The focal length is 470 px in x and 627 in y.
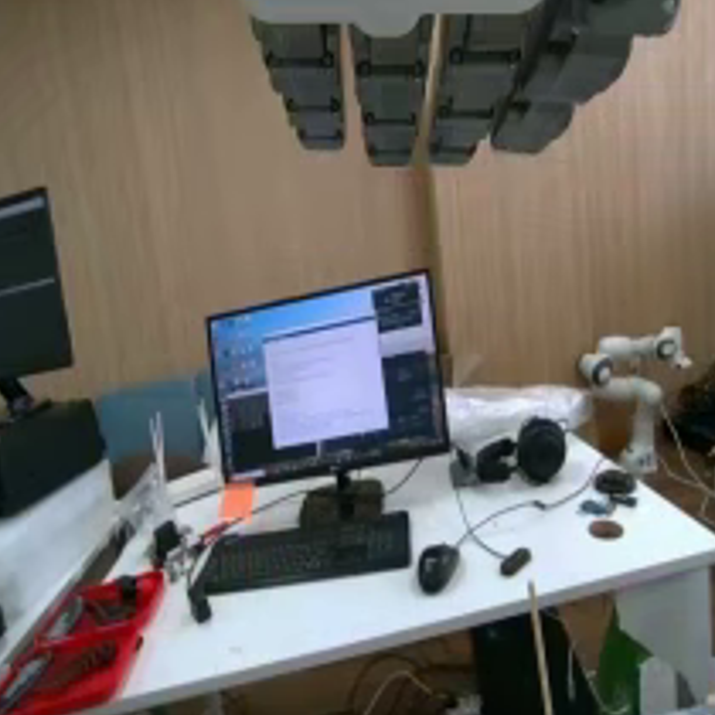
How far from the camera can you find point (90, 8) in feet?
8.288

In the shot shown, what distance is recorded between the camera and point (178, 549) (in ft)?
3.475

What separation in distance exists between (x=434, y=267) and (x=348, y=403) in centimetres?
171.9

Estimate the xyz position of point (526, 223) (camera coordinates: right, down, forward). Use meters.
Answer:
(0.935, -0.563, 2.577)

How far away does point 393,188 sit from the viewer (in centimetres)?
271.9

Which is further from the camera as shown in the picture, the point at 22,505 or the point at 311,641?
the point at 22,505

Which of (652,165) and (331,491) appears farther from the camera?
(652,165)

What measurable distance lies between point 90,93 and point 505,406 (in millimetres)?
2626

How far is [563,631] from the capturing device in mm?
1048

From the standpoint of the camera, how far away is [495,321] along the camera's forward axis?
102.18 inches

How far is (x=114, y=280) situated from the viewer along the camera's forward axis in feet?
8.846

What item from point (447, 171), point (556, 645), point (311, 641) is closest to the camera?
point (311, 641)

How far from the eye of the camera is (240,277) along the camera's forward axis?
8.932 ft

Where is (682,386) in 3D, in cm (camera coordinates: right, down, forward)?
(204.8, 13.8, 290.8)

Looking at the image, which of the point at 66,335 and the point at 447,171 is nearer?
the point at 66,335

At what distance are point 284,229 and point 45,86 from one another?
1.427 metres

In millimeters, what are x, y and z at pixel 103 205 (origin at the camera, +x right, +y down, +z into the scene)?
(-1448, -652, 2645)

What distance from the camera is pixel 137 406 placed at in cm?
250.7

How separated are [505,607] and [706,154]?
9.784ft

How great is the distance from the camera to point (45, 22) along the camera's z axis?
8.266 ft

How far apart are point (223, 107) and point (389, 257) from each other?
1.141 meters

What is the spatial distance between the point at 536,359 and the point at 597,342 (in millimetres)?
426

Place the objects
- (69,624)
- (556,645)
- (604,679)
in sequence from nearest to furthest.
(69,624), (556,645), (604,679)
